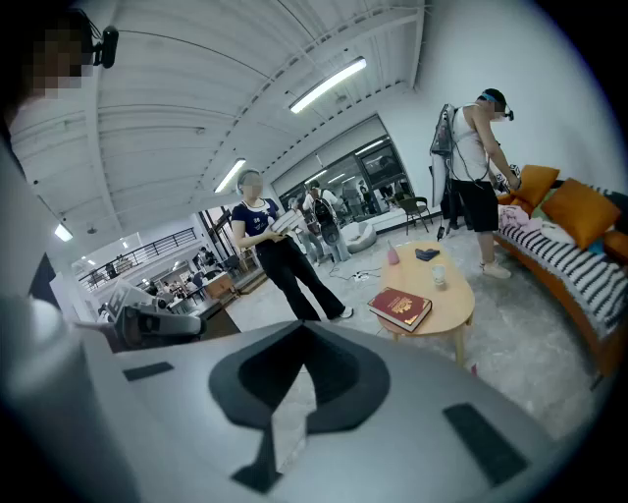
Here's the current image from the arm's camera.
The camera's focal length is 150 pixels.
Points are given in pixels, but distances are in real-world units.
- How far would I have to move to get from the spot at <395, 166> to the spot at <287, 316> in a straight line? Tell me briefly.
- Roughly 12.0 feet in a straight line.
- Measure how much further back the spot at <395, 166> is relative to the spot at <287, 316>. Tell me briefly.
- That's about 2.7 feet.
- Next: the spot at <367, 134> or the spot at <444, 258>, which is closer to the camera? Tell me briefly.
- The spot at <444, 258>.
